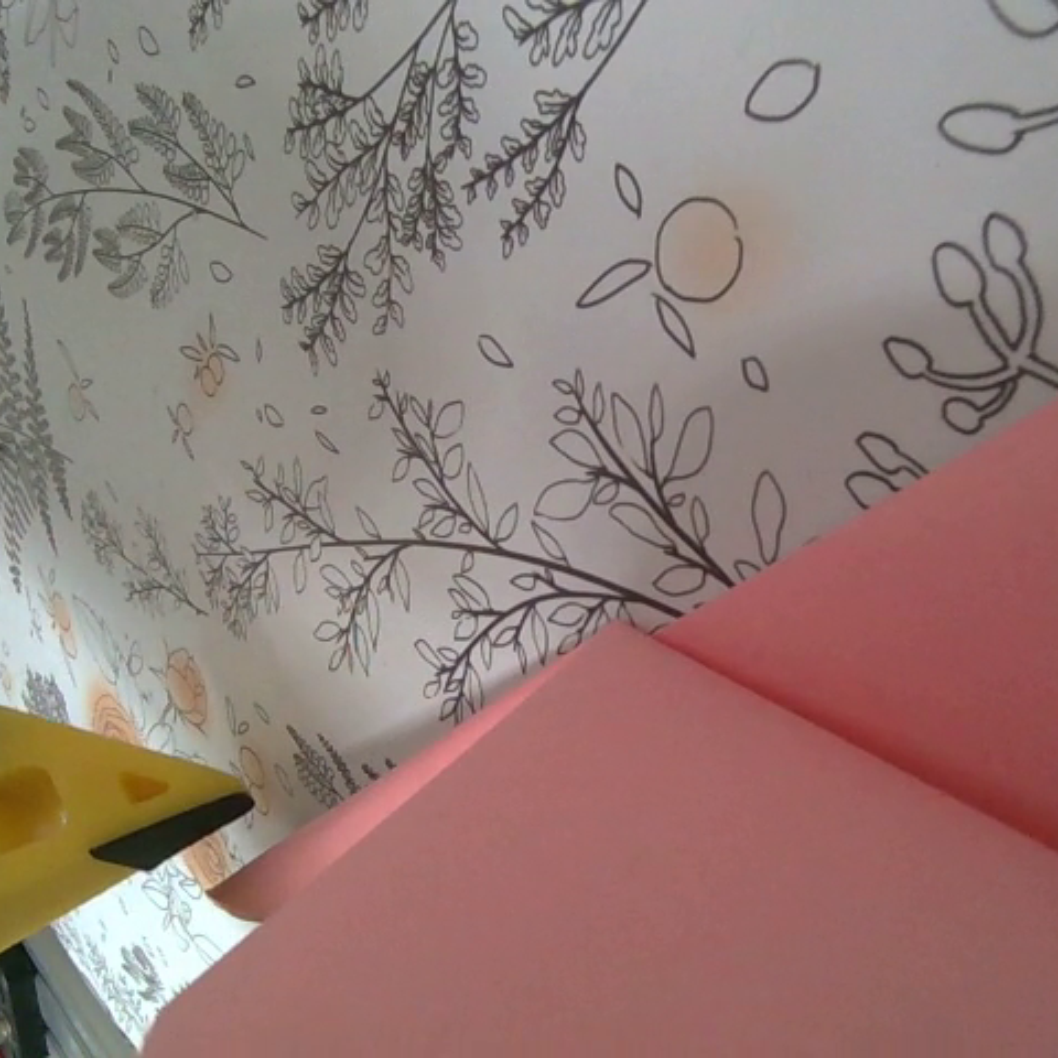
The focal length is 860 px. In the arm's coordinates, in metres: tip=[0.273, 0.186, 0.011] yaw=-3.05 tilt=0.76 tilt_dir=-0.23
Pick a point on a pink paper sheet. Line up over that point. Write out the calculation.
Pink paper sheet: at (576, 937)
Where the gripper would land: (626, 845)
Error right in the picture ≈ 0.021 m, ignoring height (the point only appears left of the landing spot because of the viewpoint)
Error up in the picture ≈ 0.016 m, ignoring height (the point only appears below the landing spot because of the viewpoint)
Picture right, in the arm's axes = (cos(yaw), sin(yaw)) = (cos(-3.05), sin(-3.05)) = (-0.996, -0.091)
Picture up, in the arm's axes = (-sin(yaw), cos(yaw)) = (0.091, -0.996)
Move = error right · picture right + error up · picture up = 0.021 · (-0.996, -0.091) + 0.016 · (0.091, -0.996) = (-0.019, -0.018) m
Goal = tip + move = (0.273, 0.186) + (-0.019, -0.018) = (0.254, 0.168) m
Distance to move = √((-0.019)² + (-0.018)²) = 0.026 m
Lined up to begin with (within 0.02 m)? 0.026 ≥ 0.02, so no
